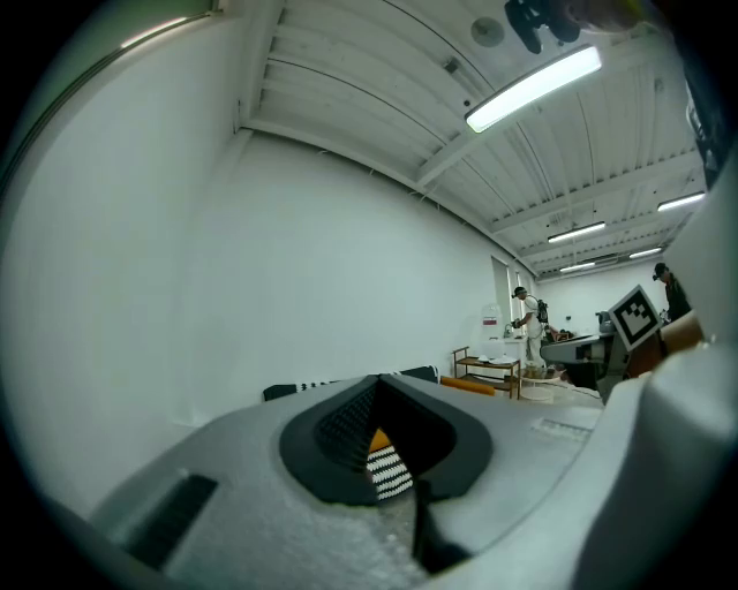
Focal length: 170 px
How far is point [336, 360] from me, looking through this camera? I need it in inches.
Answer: ~49.0 in.
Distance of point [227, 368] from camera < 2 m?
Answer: Yes.
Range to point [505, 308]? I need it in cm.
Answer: ~326.2 cm.
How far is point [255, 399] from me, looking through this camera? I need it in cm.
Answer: ~91.5 cm.
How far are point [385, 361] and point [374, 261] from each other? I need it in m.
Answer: ~0.896 m.
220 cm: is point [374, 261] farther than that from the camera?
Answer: No.
